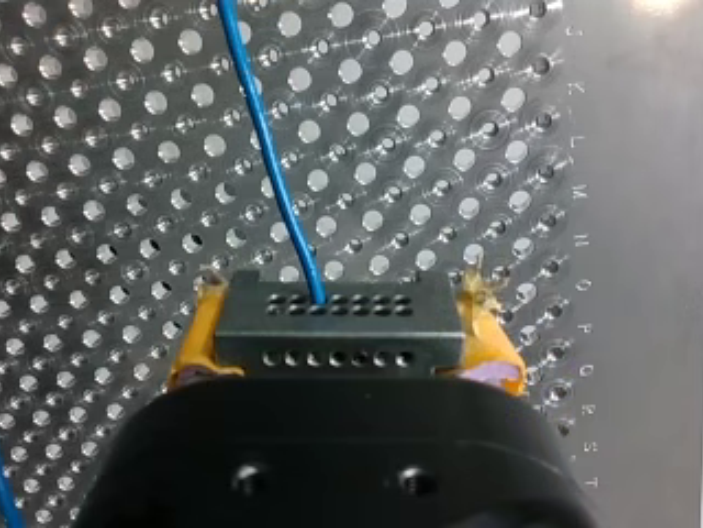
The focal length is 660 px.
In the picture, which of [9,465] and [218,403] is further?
[9,465]

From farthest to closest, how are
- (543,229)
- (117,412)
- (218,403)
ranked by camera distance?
1. (117,412)
2. (543,229)
3. (218,403)

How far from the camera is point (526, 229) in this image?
0.899ft

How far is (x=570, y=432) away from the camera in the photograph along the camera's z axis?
1.003ft

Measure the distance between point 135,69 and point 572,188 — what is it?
0.182 m

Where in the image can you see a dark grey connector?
[335,320]

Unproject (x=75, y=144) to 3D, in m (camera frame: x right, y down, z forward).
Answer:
(-0.117, -0.051, 0.278)

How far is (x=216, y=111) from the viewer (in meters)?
0.268

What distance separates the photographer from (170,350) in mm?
310

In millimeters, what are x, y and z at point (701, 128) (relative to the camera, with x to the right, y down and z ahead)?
(133, -51, 254)

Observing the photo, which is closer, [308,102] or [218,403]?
[218,403]

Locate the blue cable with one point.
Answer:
(269, 155)

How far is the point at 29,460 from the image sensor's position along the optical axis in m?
0.340

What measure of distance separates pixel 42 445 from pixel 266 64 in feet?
0.742

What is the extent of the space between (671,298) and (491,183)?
90 millimetres

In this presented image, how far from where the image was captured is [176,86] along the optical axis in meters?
0.266

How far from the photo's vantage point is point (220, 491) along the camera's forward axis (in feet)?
0.233

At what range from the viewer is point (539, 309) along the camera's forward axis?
0.286m

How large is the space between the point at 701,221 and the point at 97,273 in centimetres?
26.1
